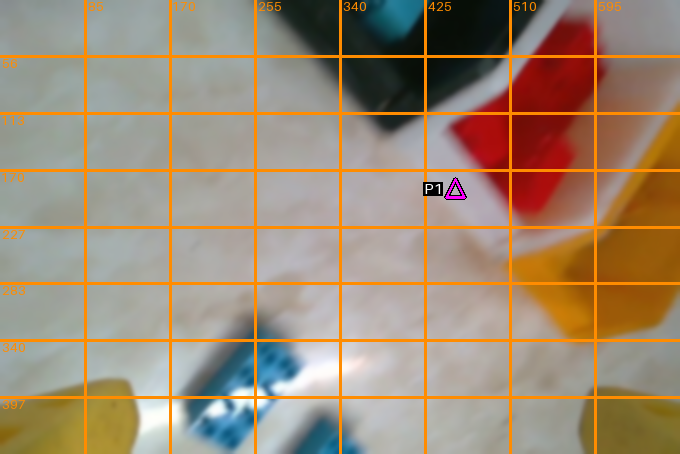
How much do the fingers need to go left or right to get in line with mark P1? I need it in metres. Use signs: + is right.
0.056

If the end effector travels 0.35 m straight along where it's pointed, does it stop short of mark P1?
no

